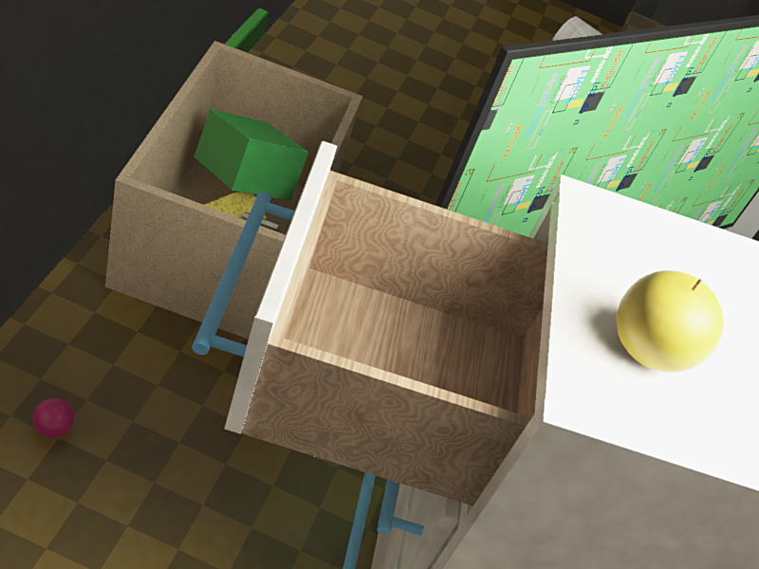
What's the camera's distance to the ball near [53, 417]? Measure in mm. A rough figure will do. 954
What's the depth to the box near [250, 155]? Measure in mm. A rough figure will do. 1106
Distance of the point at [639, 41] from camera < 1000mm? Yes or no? Yes.
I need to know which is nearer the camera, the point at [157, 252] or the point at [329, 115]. point at [157, 252]
